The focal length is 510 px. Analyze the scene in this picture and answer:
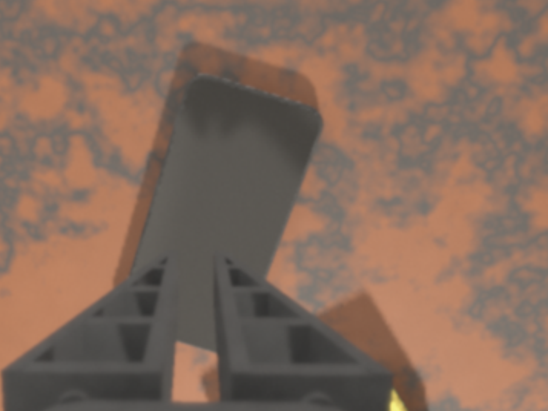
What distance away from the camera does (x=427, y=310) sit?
0.32 meters

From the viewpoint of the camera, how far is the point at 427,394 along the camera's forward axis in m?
0.34

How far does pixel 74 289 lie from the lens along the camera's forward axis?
292mm

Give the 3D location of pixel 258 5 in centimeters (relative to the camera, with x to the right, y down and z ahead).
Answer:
(-0.8, -10.1, 25.0)

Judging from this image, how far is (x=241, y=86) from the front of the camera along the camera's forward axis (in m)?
0.26

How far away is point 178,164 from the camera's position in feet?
0.87

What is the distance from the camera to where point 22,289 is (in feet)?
0.95

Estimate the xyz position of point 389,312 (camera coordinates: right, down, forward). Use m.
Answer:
(0.064, 0.060, 0.315)

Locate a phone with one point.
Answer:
(226, 189)

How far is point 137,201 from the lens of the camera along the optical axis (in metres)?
0.28

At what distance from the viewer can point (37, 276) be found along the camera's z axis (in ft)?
0.94
